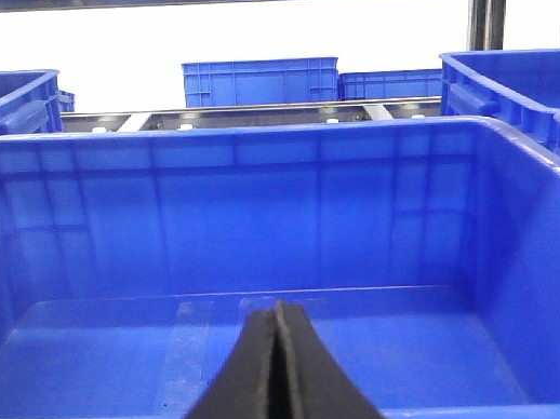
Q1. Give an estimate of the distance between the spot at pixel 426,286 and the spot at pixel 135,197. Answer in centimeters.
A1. 27.6 centimeters

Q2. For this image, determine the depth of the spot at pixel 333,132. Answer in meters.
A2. 0.435 meters

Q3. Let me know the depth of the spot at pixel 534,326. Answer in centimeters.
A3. 36.3 centimeters

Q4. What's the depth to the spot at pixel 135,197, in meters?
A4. 0.454 meters

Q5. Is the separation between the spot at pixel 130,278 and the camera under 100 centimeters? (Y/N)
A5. Y

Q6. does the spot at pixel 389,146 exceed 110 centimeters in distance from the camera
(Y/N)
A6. N

